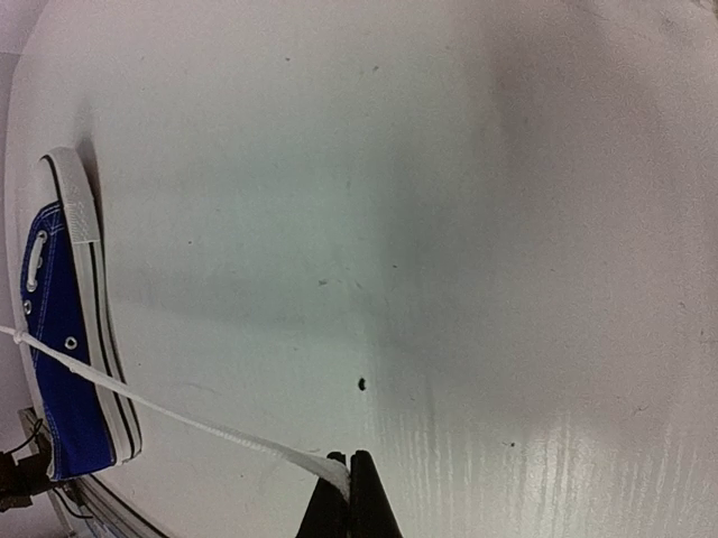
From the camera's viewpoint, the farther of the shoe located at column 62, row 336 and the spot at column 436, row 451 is the shoe located at column 62, row 336.
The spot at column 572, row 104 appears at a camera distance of 9 cm.
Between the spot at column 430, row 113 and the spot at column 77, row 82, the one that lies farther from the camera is the spot at column 77, row 82.
